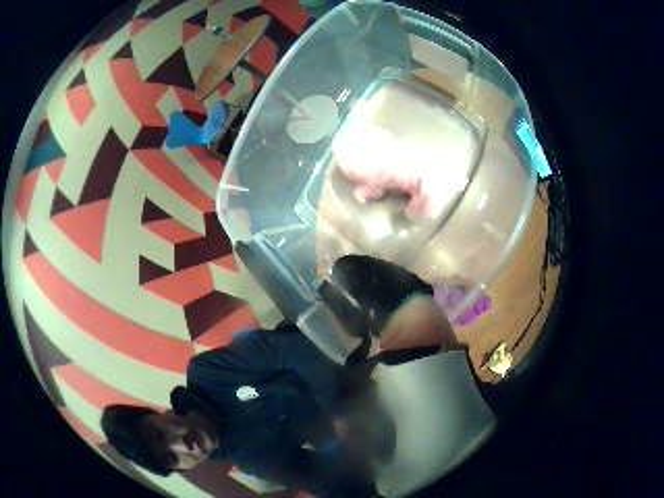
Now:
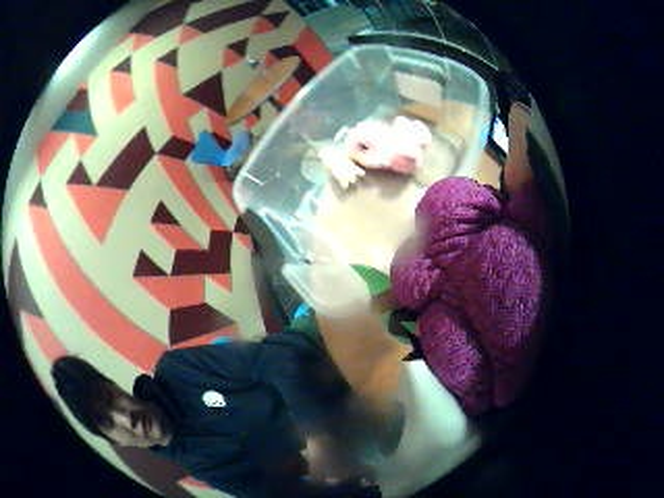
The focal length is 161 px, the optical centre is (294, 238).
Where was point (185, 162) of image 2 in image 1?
[162, 150]
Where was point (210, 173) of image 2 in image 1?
[190, 154]
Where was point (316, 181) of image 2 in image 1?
[313, 169]
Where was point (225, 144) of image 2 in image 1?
[200, 120]
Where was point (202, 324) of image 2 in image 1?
[217, 311]
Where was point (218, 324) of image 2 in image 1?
[233, 307]
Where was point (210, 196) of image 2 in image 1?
[195, 178]
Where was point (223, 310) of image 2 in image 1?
[233, 292]
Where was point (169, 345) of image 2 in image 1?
[191, 341]
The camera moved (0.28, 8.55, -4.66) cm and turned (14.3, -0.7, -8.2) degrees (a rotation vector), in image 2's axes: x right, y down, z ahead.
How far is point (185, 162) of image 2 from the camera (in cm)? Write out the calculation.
Match in image 1: (162, 150)
Lens distortion: too large to triangulate
Depth by eye ≈ 146.7 cm
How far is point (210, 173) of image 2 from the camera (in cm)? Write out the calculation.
Match in image 1: (190, 154)
Lens distortion: too large to triangulate
Depth by eye ≈ 174.7 cm
